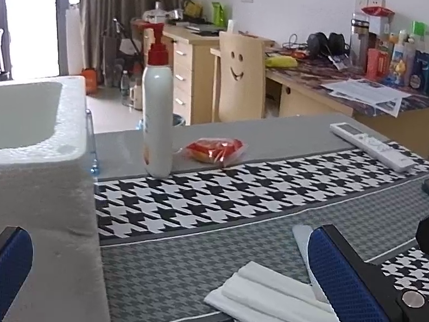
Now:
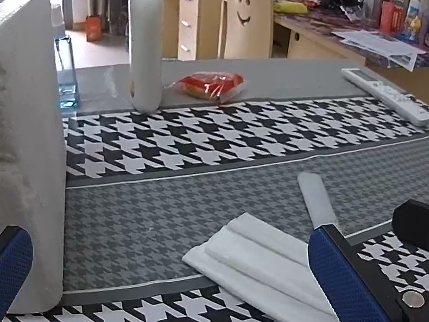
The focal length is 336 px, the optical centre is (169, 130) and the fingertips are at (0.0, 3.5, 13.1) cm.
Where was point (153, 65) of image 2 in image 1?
[166, 136]
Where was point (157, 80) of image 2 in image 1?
[168, 149]
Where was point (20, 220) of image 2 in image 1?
[92, 277]
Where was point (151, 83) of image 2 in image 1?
[163, 152]
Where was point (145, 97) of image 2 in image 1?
[159, 164]
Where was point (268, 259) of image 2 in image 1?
[272, 296]
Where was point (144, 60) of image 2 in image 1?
[158, 133]
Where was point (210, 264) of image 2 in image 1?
[226, 302]
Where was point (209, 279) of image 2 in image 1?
[226, 314]
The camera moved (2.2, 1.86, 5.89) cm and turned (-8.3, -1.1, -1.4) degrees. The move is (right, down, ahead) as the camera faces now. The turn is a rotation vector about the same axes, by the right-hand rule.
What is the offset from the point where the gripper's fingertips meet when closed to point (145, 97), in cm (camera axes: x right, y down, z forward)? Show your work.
In image 1: (159, 164)
Lens distortion: small
Without the rotation = (159, 164) rotated by (8.3, 1.1, 1.4) degrees = (165, 115)
Disparity in x = 165 − 145 = 20 px
Pixels from centre = 165 − 169 = -4 px
Depth = (focal length × move right − pixels from centre × move ahead) ÷ disparity = (336 × 2.2 − (-4) × 5.89) ÷ 20 = (739.2 − (-23.56)) ÷ 20 = 762.76 ÷ 20 = 38.1 cm
Right of the camera = (x − centre x) × depth ÷ focal length = (145 − 169) × 38.1 ÷ 336 = -2.7 cm
Down from the camera = (y − centre y) × depth ÷ focal length = (97 − 130) × 38.1 ÷ 336 = -3.7 cm
From the fingertips = (right, down, depth) − fingertips = (-2.7, -3.7, 38.1) − (0.0, 3.5, 13.1) = (-2.7, -7.2, 25.0) cm
Between the fingers? no
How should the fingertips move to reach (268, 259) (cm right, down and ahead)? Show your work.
In image 1: (272, 296)
Lens distortion: too large to triangulate
Depth ≈ 20.2 cm
Right of the camera ≈ 6.5 cm
Down from the camera ≈ 8.5 cm
From the fingertips = (right, down, depth) − fingertips = (6.5, 8.5, 20.2) − (0.0, 3.5, 13.1) = (6.5, 5.0, 7.1) cm
Between the fingers? no
